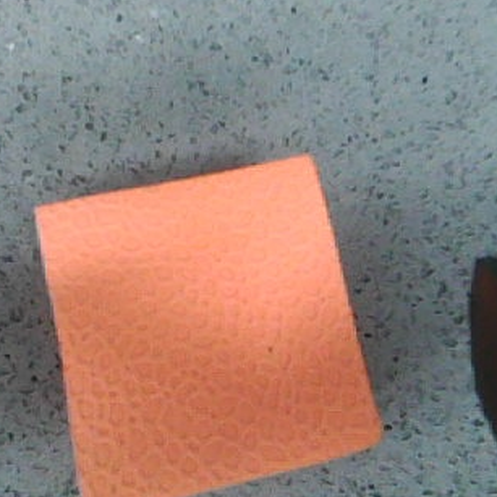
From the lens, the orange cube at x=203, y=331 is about 0.154 m away.
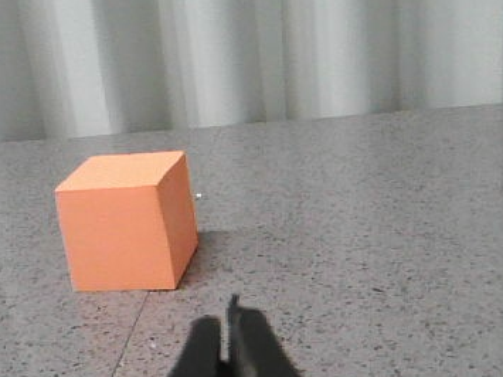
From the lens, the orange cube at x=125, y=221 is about 0.376 m away.
